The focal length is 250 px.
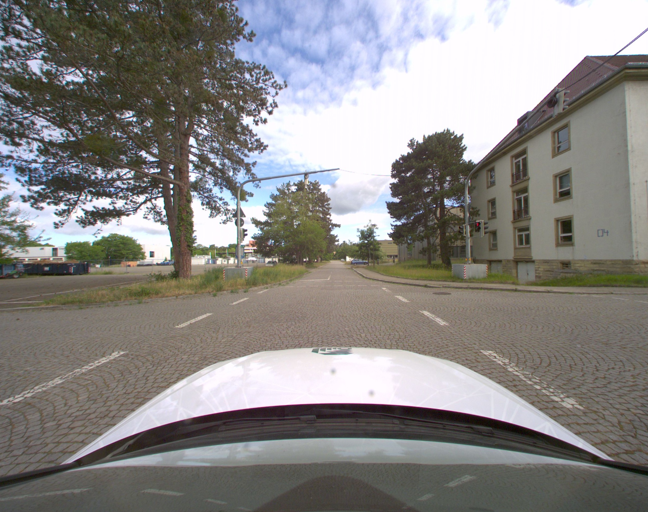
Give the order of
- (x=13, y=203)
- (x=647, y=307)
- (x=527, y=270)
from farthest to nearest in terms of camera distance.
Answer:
(x=13, y=203)
(x=527, y=270)
(x=647, y=307)

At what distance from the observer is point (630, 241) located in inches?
554

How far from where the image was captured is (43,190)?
1312cm

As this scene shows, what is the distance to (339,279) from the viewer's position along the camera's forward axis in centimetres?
1812

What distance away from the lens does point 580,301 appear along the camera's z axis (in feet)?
24.9

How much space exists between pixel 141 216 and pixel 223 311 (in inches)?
667

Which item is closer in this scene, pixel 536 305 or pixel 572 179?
pixel 536 305

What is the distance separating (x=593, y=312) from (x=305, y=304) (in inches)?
304

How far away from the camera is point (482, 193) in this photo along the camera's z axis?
28.6 m

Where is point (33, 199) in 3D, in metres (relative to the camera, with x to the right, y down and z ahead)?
(-15.73, -3.01, 13.57)

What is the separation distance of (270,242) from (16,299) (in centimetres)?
4515

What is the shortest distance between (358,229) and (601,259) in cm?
2884

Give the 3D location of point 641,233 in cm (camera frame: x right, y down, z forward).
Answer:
(1858, -131, 1398)

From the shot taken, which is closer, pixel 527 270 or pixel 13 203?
pixel 527 270

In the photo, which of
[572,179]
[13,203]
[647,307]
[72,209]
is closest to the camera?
[647,307]

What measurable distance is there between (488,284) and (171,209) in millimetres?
18880

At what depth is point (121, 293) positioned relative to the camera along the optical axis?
10.3 meters

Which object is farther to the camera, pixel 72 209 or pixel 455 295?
pixel 72 209

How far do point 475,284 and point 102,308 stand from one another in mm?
16277

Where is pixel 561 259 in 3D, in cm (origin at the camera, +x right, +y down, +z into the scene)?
(1827, 30, 1851)

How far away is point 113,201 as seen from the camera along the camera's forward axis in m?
18.6

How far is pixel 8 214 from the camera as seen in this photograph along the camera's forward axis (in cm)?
2364

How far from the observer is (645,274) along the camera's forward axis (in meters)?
12.8
